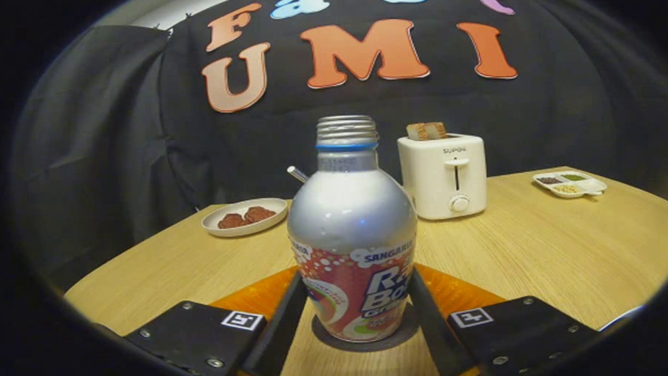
What distance separates the bottle at (x=351, y=233) from the camera?
96 millimetres.

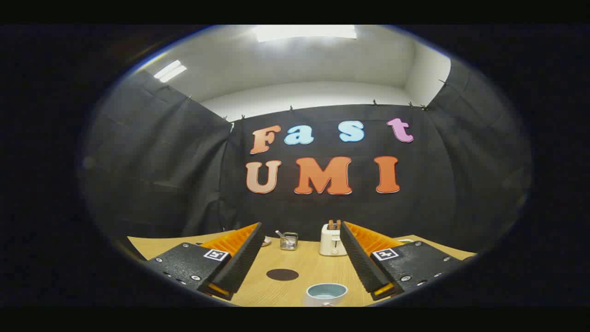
What distance separates the white toaster at (x=332, y=240) from the camera?
558 millimetres.

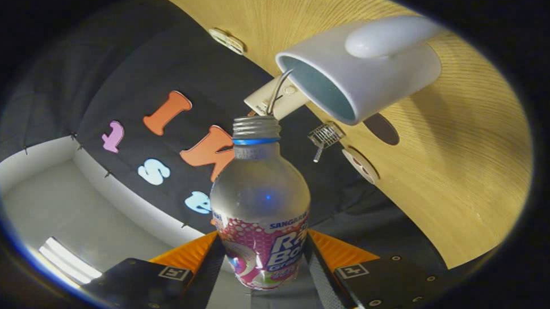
What distance separates the spot at pixel (x=223, y=160) from the camera?
1001 millimetres.

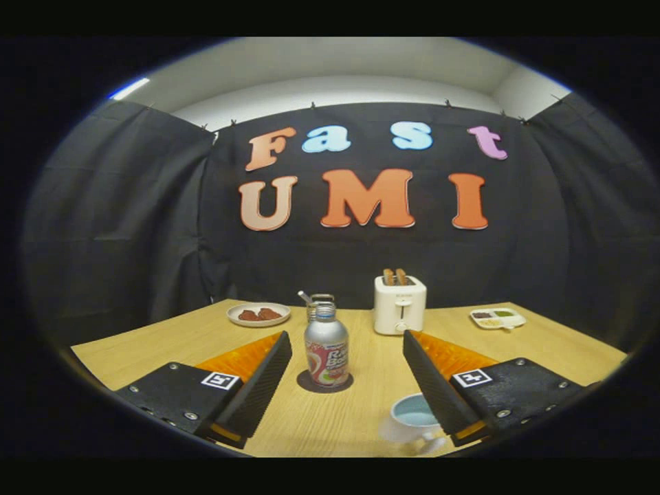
What distance separates the spot at pixel (x=285, y=214) from the camera?
1052 millimetres.

